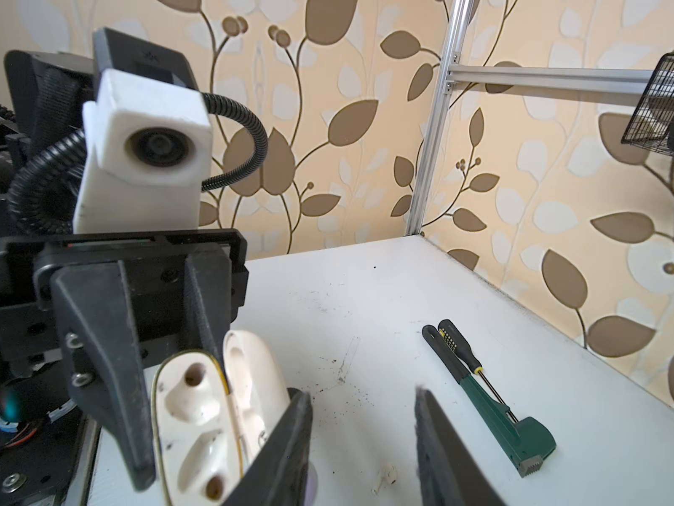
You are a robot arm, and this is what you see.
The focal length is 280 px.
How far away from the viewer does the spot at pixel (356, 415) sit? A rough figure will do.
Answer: 359 mm
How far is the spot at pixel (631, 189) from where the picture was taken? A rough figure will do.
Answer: 424 mm
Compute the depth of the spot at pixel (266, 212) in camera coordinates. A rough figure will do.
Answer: 686 mm
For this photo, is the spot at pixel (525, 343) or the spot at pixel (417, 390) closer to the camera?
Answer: The spot at pixel (417, 390)
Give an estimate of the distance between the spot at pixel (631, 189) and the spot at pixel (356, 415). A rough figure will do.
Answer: 546 mm
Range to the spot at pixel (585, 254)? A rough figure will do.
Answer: 493 mm
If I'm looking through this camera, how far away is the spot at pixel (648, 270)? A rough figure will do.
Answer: 417 mm
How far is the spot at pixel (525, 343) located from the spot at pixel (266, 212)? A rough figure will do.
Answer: 596 mm
